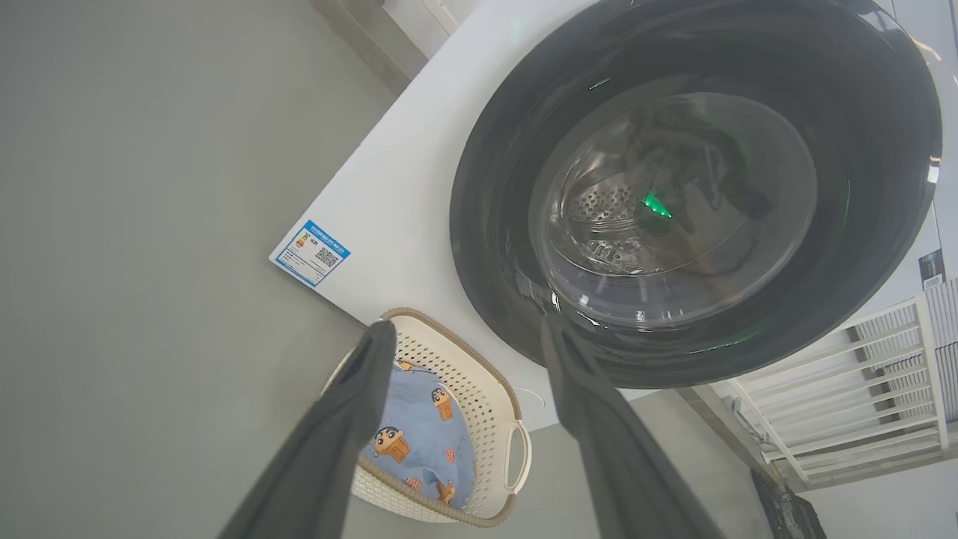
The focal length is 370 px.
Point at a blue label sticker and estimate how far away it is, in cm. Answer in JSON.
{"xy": [314, 253], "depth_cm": 48.7}
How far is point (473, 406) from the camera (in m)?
0.60
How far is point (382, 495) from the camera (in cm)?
39.3
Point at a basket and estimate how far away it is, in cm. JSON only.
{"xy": [430, 346], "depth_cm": 56.0}
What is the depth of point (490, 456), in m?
0.54
